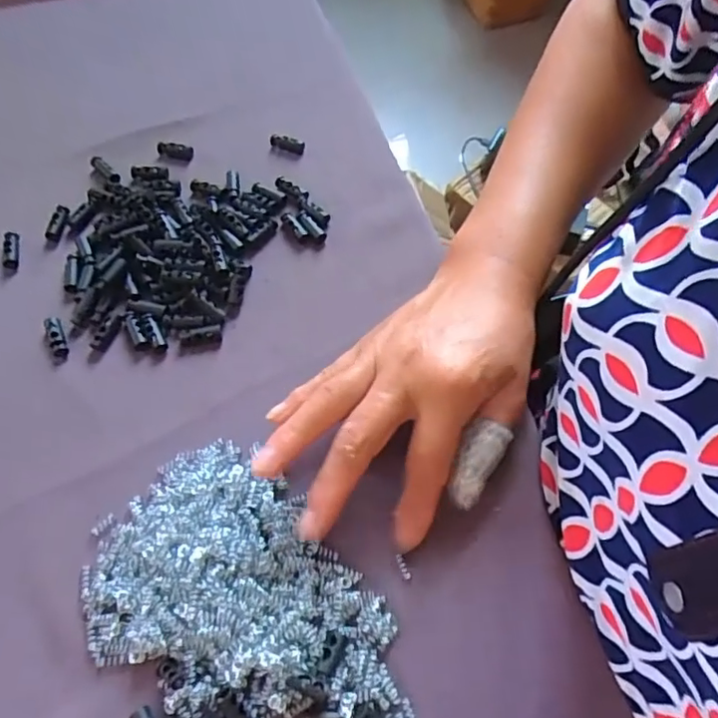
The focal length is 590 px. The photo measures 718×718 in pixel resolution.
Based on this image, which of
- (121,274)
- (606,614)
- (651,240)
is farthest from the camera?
(121,274)

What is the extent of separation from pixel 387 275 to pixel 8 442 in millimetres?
242

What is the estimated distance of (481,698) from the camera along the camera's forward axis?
268 millimetres

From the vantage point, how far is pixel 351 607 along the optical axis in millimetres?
282

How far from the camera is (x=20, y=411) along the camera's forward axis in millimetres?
331

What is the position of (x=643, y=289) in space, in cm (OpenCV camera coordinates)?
(10.5, -2.5, 21.6)

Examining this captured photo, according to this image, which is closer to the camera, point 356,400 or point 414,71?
point 356,400

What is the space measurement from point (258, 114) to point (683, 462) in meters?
0.391

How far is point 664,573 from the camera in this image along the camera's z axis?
0.208 metres

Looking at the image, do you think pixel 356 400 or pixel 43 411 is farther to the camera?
pixel 43 411

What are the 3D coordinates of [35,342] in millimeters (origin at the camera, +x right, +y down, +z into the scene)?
(-194, -10, 353)

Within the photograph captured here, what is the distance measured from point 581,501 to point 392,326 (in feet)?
0.408

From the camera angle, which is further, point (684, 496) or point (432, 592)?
point (432, 592)

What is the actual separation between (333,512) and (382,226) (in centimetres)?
20.6

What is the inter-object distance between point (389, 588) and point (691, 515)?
0.475 ft

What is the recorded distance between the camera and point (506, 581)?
0.940 ft

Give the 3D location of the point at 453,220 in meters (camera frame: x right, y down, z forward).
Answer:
(0.142, -0.207, 0.885)

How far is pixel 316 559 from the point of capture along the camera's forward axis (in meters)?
0.292

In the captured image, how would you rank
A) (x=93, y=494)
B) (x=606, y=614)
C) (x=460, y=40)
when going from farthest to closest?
(x=460, y=40) > (x=93, y=494) > (x=606, y=614)

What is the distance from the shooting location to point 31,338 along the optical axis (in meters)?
0.355

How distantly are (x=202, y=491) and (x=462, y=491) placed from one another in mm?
129

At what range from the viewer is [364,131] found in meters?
0.446

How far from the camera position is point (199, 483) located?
300 millimetres
